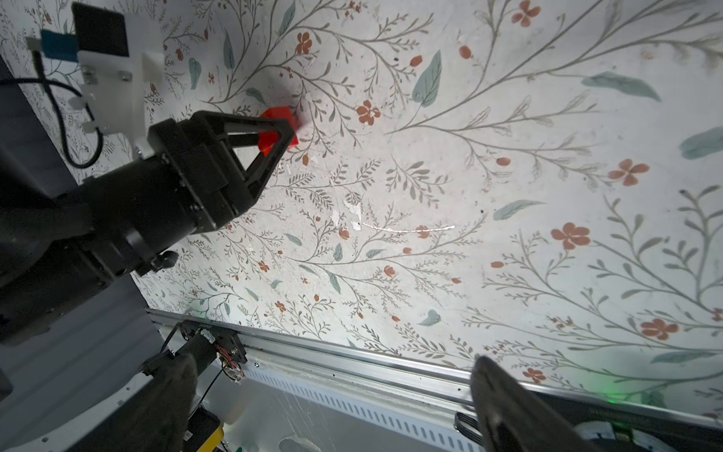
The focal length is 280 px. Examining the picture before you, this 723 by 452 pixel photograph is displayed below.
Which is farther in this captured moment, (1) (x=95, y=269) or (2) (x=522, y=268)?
(2) (x=522, y=268)

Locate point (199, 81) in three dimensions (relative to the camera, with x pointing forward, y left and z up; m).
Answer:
(0.286, 0.180, 0.149)

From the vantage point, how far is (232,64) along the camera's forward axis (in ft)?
0.847

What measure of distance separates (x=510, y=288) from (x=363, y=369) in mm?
223

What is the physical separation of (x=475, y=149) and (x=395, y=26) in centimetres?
9.7

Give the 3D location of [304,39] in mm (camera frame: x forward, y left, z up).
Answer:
(219, 47, 143)

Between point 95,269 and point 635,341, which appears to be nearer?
point 95,269

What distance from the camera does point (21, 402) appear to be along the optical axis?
0.502 metres

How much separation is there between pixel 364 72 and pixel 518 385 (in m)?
0.202

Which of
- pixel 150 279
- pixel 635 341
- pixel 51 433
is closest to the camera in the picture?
pixel 635 341

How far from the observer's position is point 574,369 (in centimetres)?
24.7

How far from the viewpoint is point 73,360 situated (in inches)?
22.61

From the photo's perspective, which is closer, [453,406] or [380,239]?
[380,239]

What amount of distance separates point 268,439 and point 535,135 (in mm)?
781

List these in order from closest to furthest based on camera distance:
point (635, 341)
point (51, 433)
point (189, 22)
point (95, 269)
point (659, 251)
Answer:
point (95, 269) → point (659, 251) → point (635, 341) → point (189, 22) → point (51, 433)

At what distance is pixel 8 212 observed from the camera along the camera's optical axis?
0.104m

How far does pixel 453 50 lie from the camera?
0.600 feet

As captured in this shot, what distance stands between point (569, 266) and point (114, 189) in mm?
295

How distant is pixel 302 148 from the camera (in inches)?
10.52

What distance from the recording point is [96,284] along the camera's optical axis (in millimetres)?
148

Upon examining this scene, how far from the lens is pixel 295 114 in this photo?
253 mm

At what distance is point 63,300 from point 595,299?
13.13 inches

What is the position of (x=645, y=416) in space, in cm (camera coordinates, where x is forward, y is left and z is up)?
(23.8, -21.1, -13.2)
